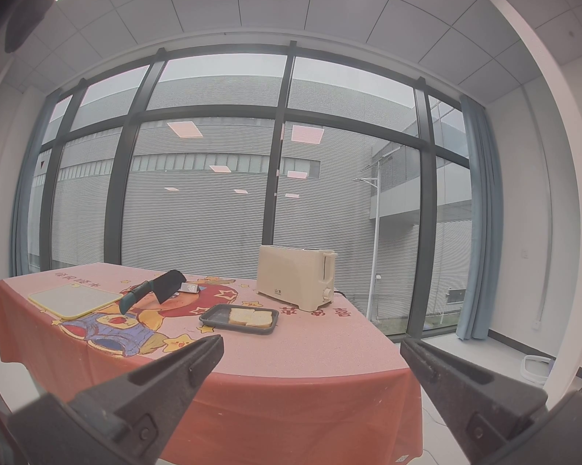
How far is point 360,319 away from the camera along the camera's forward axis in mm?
421

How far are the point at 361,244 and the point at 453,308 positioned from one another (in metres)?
1.38

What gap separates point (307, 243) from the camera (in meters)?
1.49

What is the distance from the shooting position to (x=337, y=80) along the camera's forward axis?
5.112ft

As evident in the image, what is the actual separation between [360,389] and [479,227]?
2.04 m

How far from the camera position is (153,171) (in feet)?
4.96

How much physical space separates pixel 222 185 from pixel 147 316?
1340mm

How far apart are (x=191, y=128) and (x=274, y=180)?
37.71 inches

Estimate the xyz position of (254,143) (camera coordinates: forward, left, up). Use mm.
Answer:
(1552, 322, 762)

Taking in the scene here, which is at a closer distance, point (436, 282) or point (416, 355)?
point (416, 355)

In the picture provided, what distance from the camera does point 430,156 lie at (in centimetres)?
144.9

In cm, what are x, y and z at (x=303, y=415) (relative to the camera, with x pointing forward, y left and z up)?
(19.5, -1.1, -25.2)

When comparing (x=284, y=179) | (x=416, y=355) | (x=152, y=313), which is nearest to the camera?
(x=416, y=355)

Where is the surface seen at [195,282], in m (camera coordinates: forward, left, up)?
(0.671, 0.366, -0.185)

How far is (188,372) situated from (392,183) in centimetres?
182.5

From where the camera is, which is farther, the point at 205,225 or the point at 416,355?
the point at 205,225

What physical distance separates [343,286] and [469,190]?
5.715 feet

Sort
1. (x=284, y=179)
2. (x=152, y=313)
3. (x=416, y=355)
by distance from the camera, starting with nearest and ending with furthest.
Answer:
(x=416, y=355) < (x=152, y=313) < (x=284, y=179)

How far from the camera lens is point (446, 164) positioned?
4.985ft

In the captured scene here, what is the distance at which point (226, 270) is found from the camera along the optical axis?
1.51 metres

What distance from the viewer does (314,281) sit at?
0.48m

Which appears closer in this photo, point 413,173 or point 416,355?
point 416,355

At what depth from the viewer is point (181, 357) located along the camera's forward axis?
65 millimetres
